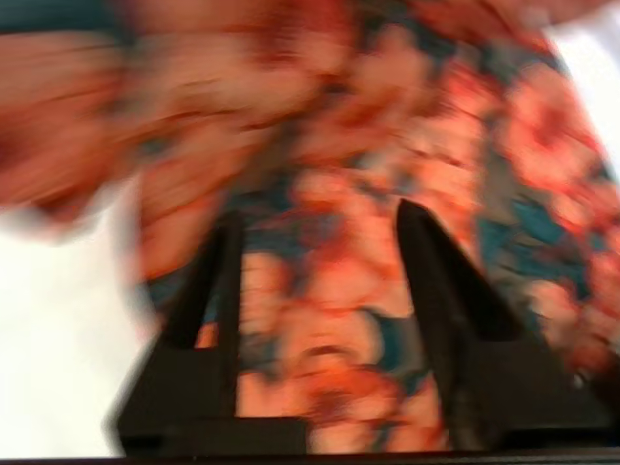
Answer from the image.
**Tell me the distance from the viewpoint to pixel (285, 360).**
0.345 meters

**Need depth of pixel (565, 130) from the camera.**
0.394 meters

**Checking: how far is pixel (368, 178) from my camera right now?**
0.366 meters

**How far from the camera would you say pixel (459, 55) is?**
0.381 meters

